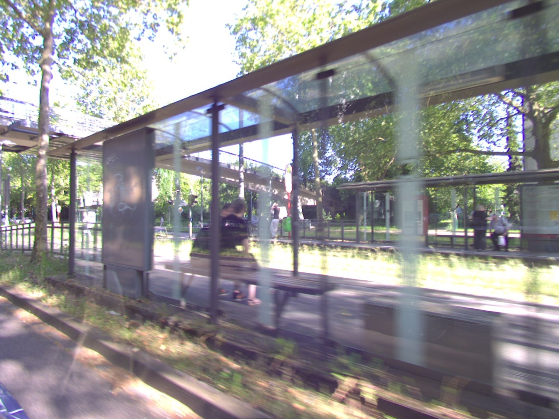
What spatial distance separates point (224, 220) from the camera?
172 inches

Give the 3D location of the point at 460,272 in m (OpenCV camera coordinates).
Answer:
(3.98, 1.36, 7.91)

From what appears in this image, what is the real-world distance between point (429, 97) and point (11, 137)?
1993cm

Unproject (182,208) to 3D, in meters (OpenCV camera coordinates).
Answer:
(-1.15, -0.01, 4.06)

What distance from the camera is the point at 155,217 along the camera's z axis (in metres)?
4.54

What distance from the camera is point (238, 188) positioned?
3510 mm

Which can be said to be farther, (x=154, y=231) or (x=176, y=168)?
(x=154, y=231)

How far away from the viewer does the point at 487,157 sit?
84.9 feet

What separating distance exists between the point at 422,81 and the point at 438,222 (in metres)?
0.90

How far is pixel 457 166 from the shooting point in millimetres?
43169

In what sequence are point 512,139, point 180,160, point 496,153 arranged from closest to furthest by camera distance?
point 180,160 < point 496,153 < point 512,139

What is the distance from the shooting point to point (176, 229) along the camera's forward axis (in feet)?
13.4

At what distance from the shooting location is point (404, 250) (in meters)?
11.8

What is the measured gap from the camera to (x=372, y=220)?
1579 cm

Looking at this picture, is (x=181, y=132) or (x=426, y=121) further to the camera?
(x=181, y=132)

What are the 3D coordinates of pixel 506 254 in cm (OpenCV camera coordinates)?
(644, 124, 1023)

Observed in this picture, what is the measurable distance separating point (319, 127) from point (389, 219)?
44.7 feet

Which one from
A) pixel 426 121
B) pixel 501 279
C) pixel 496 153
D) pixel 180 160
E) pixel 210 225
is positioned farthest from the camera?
pixel 496 153

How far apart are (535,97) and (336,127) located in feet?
3.98

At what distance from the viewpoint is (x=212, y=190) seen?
3.62 meters

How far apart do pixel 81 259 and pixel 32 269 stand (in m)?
1.02

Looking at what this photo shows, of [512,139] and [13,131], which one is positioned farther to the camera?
[512,139]

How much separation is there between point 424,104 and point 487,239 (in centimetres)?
1098
